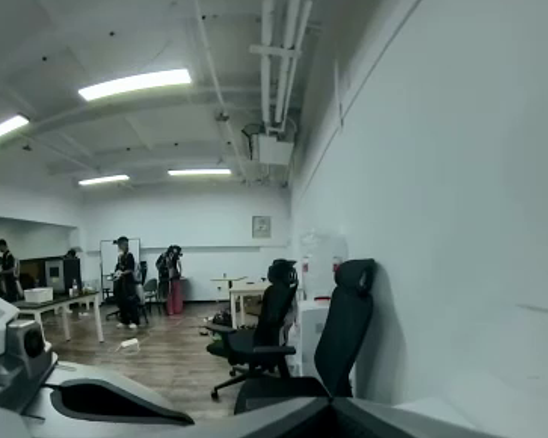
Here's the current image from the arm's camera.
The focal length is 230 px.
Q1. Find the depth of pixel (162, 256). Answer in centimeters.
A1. 516.2 centimeters

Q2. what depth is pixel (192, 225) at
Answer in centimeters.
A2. 553.5 centimeters

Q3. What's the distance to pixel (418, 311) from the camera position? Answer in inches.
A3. 23.8 inches

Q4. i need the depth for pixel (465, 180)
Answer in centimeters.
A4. 47.7 centimeters

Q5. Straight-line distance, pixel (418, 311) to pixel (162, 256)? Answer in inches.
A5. 216.7 inches

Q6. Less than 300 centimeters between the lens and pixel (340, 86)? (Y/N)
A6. Y

